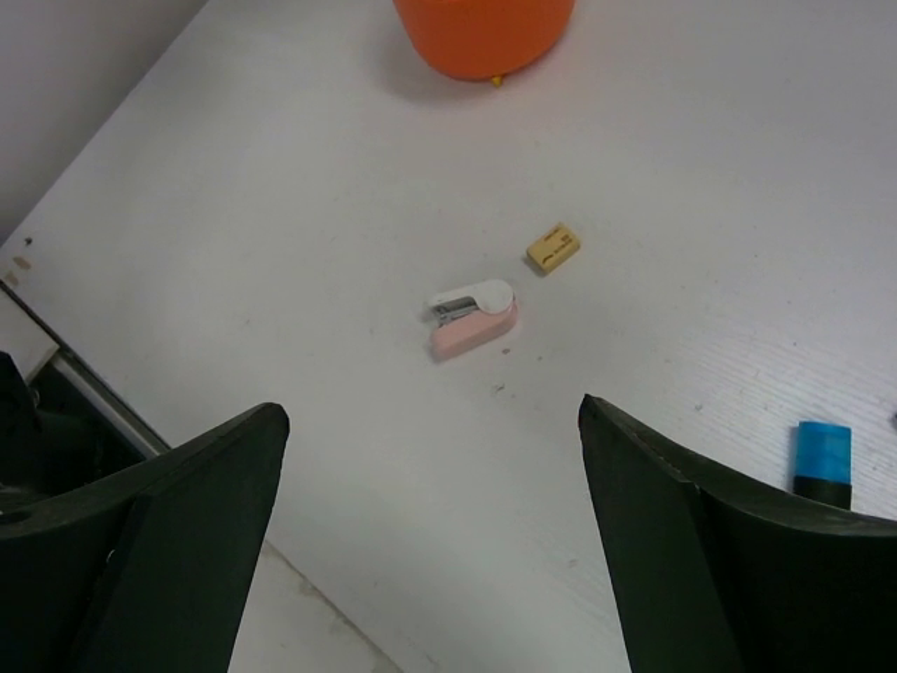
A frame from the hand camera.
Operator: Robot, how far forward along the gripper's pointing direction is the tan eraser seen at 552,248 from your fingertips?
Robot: about 220 mm
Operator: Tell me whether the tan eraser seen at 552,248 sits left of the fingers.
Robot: no
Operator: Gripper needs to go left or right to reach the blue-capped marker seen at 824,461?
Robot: right
